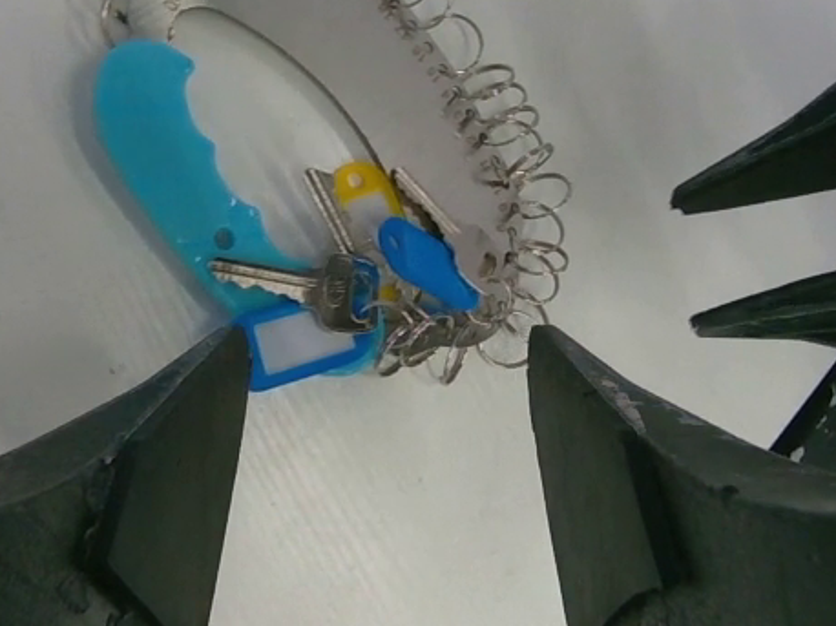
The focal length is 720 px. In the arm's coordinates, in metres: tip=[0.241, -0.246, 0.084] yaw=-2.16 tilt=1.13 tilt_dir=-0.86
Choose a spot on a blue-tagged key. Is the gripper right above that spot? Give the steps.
Blue-tagged key: at (415, 254)
Going straight down, the gripper lands at: (281, 351)
Offset right in the picture ≈ 0.043 m
Offset up in the picture ≈ 0.030 m
Picture right, in the arm's axes = (cos(yaw), sin(yaw)) = (cos(-2.16), sin(-2.16)) = (-0.556, -0.831)
Picture up, in the arm's axes = (-sin(yaw), cos(yaw)) = (0.831, -0.556)
Move = offset right × picture right + offset up × picture up = 0.043 × (-0.556, -0.831) + 0.030 × (0.831, -0.556) = (0.001, -0.052) m
New position = tip + move = (0.241, -0.246) + (0.001, -0.052) = (0.242, -0.298) m
Distance to move = √(0.001² + (-0.052)²) = 0.052 m
Lined up (within 0.02 m)? 0.052 ≥ 0.02, so no
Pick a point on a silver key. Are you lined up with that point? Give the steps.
Silver key: at (331, 291)
Going straight down, the gripper lands at: (281, 351)
Offset right in the picture ≈ 0.014 m
Offset up in the picture ≈ 0.017 m
Picture right, in the arm's axes = (cos(yaw), sin(yaw)) = (cos(-2.16), sin(-2.16)) = (-0.556, -0.831)
Picture up, in the arm's axes = (-sin(yaw), cos(yaw)) = (0.831, -0.556)
Move = offset right × picture right + offset up × picture up = 0.014 × (-0.556, -0.831) + 0.017 × (0.831, -0.556) = (0.006, -0.021) m
New position = tip + move = (0.241, -0.246) + (0.006, -0.021) = (0.247, -0.267) m
Distance to move = √(0.006² + (-0.021)²) = 0.022 m
Lined up (within 0.02 m)? 0.022 ≥ 0.02, so no
